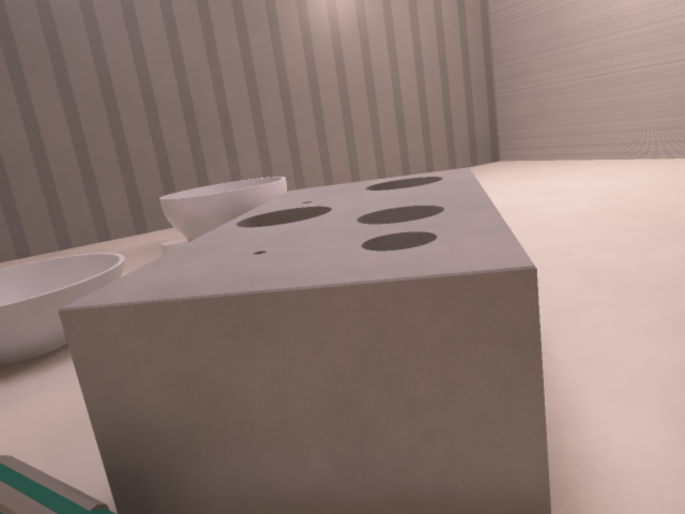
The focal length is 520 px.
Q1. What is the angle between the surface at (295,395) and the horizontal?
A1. 90°

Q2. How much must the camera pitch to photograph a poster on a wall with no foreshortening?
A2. 14°

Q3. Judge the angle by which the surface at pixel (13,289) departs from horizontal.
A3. 59°

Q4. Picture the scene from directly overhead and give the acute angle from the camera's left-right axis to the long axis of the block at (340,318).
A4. 80°

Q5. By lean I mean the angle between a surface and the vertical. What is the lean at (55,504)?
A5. 86°

